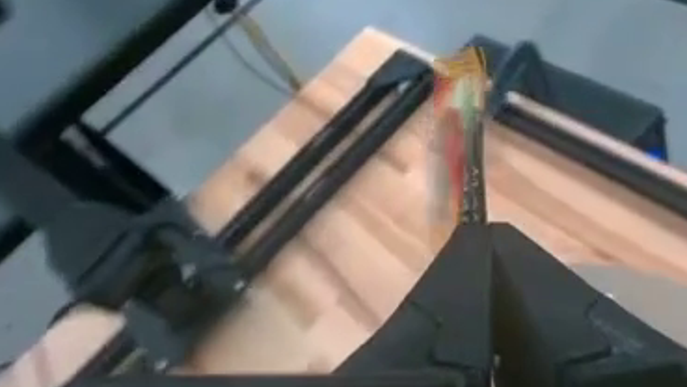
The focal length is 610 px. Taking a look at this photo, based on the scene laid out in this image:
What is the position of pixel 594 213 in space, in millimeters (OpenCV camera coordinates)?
(230, 18, 529)

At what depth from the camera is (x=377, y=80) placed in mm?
732

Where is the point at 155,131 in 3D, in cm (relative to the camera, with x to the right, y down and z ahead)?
(-74.3, -25.7, 254.2)

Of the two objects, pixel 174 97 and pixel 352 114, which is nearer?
pixel 352 114

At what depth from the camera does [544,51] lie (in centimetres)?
179.1

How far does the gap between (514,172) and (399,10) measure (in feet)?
5.88

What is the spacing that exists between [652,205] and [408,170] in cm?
25.7

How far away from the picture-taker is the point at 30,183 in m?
0.59

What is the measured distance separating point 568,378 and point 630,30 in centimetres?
188.2

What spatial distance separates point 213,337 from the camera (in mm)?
664

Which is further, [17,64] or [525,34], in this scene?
[525,34]

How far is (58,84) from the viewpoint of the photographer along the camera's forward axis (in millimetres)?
822

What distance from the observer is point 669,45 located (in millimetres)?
1576

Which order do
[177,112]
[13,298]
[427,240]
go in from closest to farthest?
[427,240] → [13,298] → [177,112]

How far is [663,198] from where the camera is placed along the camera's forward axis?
494 mm

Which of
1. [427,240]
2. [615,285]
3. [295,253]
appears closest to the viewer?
[615,285]

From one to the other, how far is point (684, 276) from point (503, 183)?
0.19 metres

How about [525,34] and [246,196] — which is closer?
[246,196]

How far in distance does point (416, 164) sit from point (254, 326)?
237 millimetres

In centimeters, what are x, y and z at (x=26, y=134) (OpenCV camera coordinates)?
(-39.5, -7.7, 81.9)

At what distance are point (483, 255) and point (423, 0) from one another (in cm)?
227.7

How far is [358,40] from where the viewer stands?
0.82m

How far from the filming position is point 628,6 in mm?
1725
